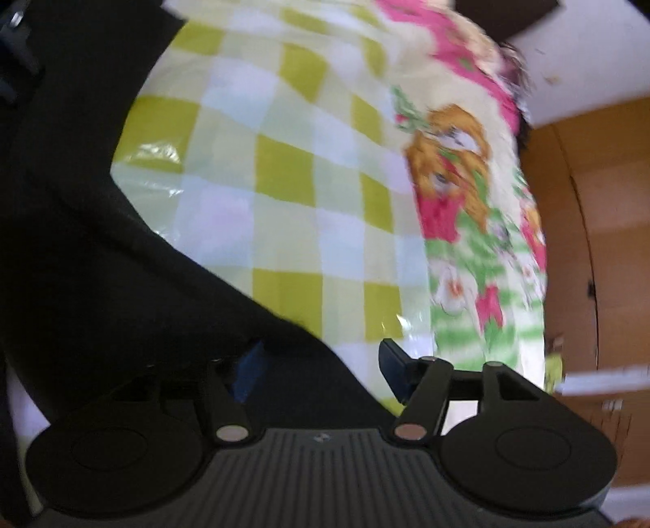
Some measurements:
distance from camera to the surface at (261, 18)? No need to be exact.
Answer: 22 centimetres, roughly.
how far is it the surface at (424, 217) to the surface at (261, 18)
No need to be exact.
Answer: It comes to 29 centimetres.
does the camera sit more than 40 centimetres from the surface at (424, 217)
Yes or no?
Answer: No
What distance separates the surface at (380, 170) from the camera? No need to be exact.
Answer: It's 32 centimetres away.
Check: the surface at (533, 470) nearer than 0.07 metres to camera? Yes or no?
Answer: Yes
